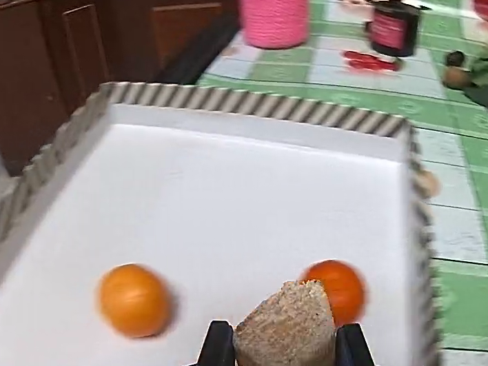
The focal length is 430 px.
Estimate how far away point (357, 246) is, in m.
0.234
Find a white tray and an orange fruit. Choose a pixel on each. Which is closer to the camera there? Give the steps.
White tray: at (225, 191), depth ≈ 25.8 cm
Orange fruit: at (133, 297), depth ≈ 17.1 cm
Depths: 17.1 < 25.8
Answer: orange fruit
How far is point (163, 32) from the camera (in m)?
1.230
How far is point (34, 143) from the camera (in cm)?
137.4
